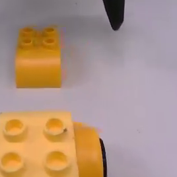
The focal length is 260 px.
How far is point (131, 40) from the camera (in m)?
0.227
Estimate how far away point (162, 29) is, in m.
0.241
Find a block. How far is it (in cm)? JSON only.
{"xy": [38, 63], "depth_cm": 17.5}
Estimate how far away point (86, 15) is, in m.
0.263
